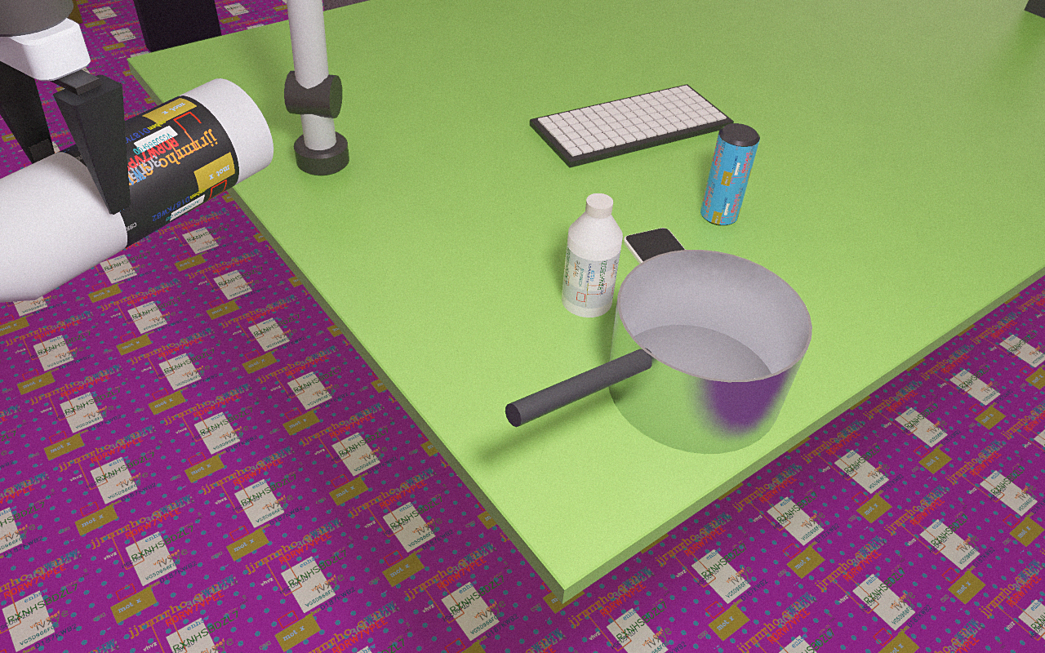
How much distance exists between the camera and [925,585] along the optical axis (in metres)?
1.764

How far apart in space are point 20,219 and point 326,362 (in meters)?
1.549

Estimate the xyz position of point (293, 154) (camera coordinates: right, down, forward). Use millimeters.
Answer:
(-338, -254, 1252)

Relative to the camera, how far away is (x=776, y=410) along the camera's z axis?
882mm

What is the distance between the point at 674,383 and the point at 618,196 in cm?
45.7

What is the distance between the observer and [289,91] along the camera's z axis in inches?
44.81

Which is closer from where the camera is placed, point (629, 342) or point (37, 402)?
point (629, 342)

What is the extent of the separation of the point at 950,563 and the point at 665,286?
4.089 feet

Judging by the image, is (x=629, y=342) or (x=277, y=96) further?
(x=277, y=96)

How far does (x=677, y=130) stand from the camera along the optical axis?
132.5 cm

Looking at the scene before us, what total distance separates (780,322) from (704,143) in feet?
1.585

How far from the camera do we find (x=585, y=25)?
63.41 inches

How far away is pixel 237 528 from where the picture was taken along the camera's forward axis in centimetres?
178.7

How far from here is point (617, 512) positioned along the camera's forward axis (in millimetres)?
830

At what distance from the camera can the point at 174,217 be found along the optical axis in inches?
28.03

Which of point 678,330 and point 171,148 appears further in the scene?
point 678,330

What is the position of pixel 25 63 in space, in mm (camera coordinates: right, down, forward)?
(-329, -175, 562)
